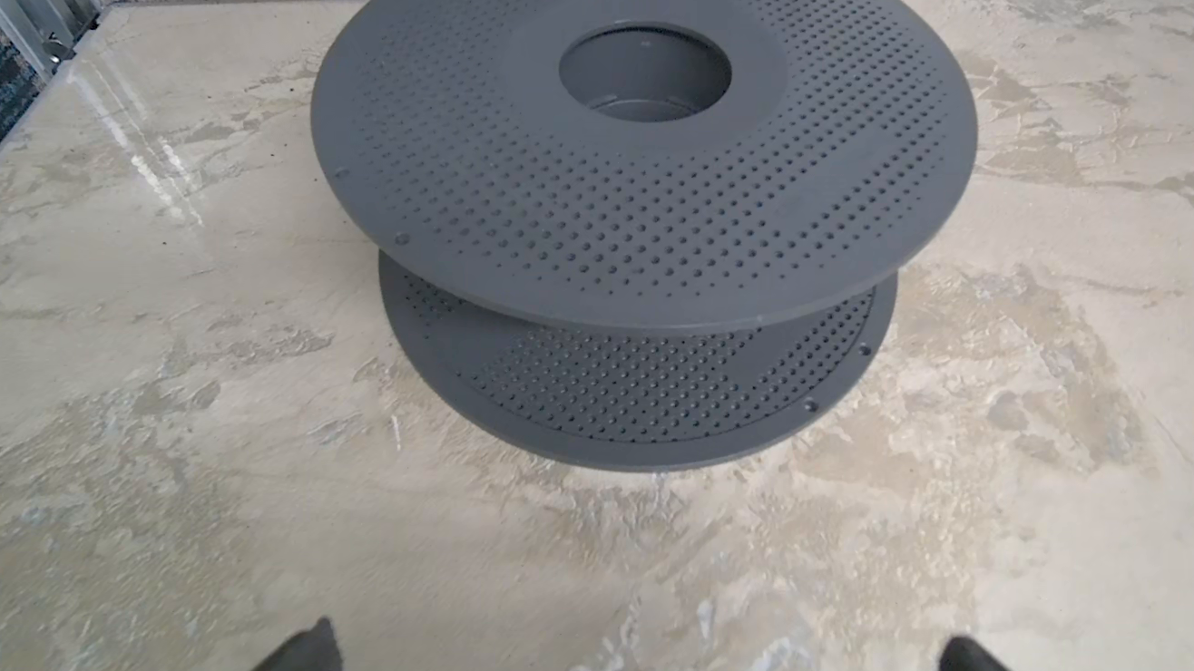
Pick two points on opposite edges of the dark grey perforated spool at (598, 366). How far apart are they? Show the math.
Real size: about 14.9 cm
Opposite edges: (409, 358), (857, 378)
Size in the image = sqrt((857 - 409)^2 + (378 - 358)^2) = 448 px
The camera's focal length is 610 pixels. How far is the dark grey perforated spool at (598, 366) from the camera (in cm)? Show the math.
Distance from the camera = focal length * real size / size in the image = 610 * 14.9 / 448 = 20.3 cm
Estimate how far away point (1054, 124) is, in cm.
29.2
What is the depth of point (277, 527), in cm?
17.2
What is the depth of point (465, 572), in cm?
16.6
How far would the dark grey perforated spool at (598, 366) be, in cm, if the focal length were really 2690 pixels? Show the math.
Distance from the camera = focal length * real size / size in the image = 2690 * 14.9 / 448 = 89.5 cm
